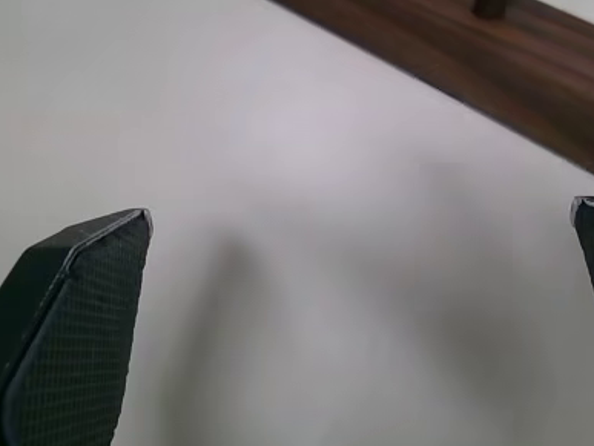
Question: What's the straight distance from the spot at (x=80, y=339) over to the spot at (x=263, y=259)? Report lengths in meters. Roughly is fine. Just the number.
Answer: 0.07

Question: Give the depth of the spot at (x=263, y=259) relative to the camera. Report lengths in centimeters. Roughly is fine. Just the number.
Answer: 14

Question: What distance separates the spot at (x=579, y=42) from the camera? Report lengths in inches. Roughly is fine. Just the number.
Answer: 6

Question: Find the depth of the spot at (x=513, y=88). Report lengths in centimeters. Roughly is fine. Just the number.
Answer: 15

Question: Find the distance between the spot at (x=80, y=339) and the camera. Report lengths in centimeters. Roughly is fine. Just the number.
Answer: 7

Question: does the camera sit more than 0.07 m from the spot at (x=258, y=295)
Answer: yep

